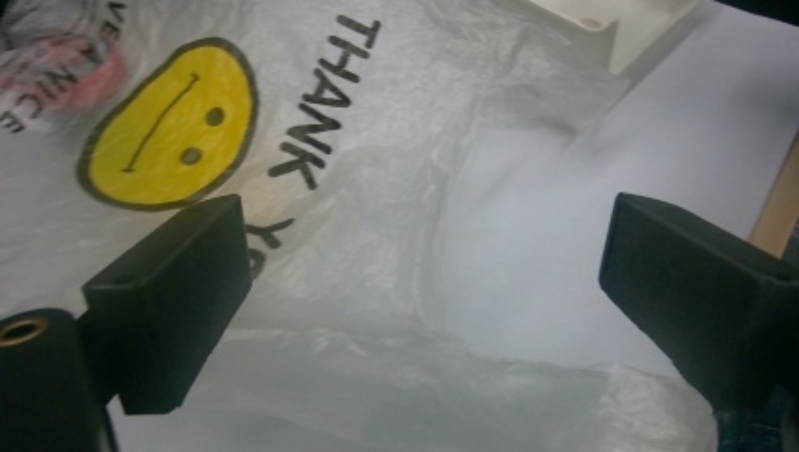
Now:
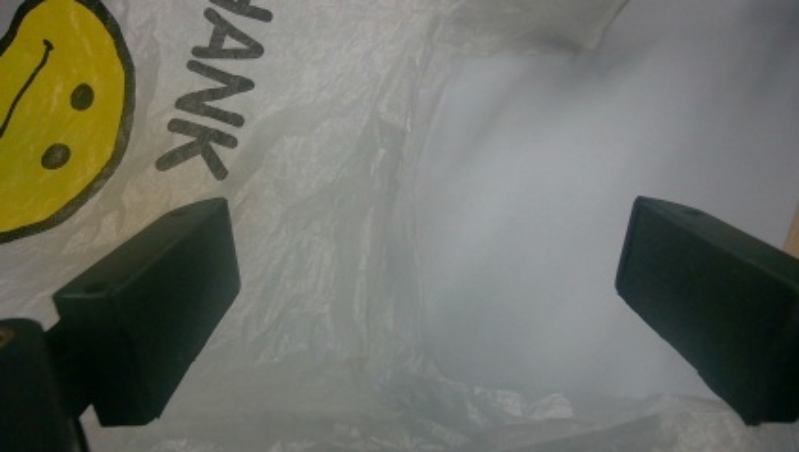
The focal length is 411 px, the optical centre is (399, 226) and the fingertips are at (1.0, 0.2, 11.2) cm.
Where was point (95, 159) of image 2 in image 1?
[220, 162]
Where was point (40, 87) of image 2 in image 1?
[184, 105]
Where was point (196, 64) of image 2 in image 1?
[304, 106]
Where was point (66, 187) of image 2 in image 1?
[198, 179]
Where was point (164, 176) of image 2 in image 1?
[273, 181]
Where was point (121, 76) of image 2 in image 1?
[248, 106]
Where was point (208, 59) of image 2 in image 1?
[312, 103]
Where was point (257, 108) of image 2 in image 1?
[342, 142]
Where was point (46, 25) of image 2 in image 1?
[196, 63]
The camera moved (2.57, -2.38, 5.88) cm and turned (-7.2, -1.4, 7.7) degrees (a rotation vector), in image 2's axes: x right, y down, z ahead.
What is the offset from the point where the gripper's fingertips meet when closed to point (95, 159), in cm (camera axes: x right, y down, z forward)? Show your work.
Same point in image 1: (220, 162)
Lens distortion: small
Corrected for the turn = (220, 162) rotated by (7.2, 1.4, -7.7) degrees = (217, 133)
Parallax in x = 217 - 95 = 122 px
Pixels from centre = 217 - 399 = -182 px
Depth = (focal length * move right - pixels from centre * move ahead) / parallax = (411 * 2.57 - (-182) * 5.88) / 122 = (1056.27 - (-1070.16)) / 122 = 2126.43 / 122 = 17.4 cm
Right of the camera: about -13.0 cm
Down from the camera: about -2.9 cm
From the fingertips = (right, down, depth) - fingertips = (-13.0, -2.9, 17.4) - (1.0, 0.2, 11.2) = (-14.0, -3.1, 6.2) cm
Is that point where the fingertips would close? no
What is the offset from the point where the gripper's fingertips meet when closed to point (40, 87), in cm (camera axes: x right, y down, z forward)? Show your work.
Same point in image 1: (184, 105)
Lens distortion: small
Corrected for the turn = (184, 105) rotated by (7.2, 1.4, -7.7) degrees = (170, 79)
Parallax in x = 170 - 40 = 130 px
Pixels from centre = 170 - 399 = -229 px
Depth = (focal length * move right - pixels from centre * move ahead) / parallax = (411 * 2.57 - (-229) * 5.88) / 130 = (1056.27 - (-1346.52)) / 130 = 2402.79 / 130 = 18.5 cm
Right of the camera: about -16.4 cm
Down from the camera: about -6.3 cm
From the fingertips = (right, down, depth) - fingertips = (-16.4, -6.3, 18.5) - (1.0, 0.2, 11.2) = (-17.4, -6.5, 7.3) cm
Is that point where the fingertips would close? no
